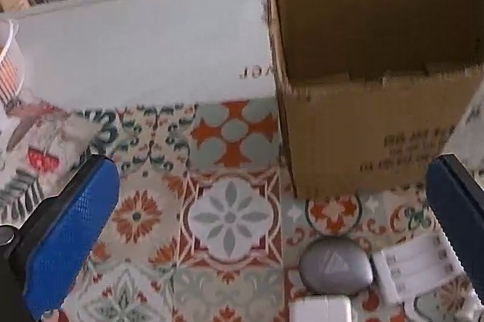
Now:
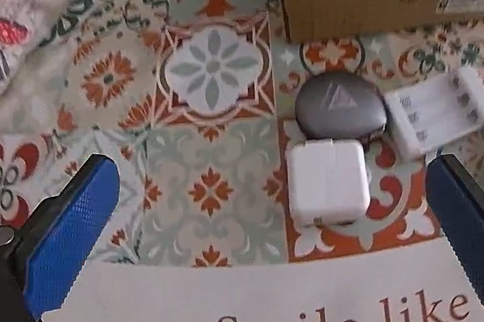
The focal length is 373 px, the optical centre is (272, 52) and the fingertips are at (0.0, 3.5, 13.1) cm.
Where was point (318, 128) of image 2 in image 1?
[316, 284]
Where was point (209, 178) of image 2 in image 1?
[226, 313]
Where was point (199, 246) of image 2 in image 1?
out of view
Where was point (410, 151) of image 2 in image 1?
[390, 301]
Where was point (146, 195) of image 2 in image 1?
[173, 321]
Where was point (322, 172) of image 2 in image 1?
[316, 321]
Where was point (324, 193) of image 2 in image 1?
out of view
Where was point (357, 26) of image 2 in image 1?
[356, 188]
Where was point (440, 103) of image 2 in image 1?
[422, 258]
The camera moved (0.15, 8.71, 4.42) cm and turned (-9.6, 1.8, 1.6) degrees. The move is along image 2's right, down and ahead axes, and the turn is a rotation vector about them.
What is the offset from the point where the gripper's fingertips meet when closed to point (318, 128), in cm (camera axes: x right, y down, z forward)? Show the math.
In image 1: (316, 284)
Lens distortion: too large to triangulate
Depth by eye ≈ 22.5 cm
Right of the camera = (x - centre x) · depth / focal length = (318 - 272) · 22.5 / 373 = 2.8 cm
Down from the camera = (y - centre y) · depth / focal length = (128 - 52) · 22.5 / 373 = 4.6 cm
Offset = (right, down, depth) - fingertips = (2.8, 4.6, 22.5) - (0.0, 3.5, 13.1) = (2.8, 1.1, 9.4) cm
If I closed now, would that point be between the fingertips? no
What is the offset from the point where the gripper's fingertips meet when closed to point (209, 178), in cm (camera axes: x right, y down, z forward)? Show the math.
In image 1: (226, 313)
Lens distortion: too large to triangulate
Depth by eye ≈ 23.7 cm
Right of the camera ≈ -4.2 cm
Down from the camera ≈ 8.4 cm
Offset = (right, down, depth) - fingertips = (-4.2, 8.4, 23.7) - (0.0, 3.5, 13.1) = (-4.2, 4.9, 10.6) cm
If I closed now, would that point be between the fingertips? no
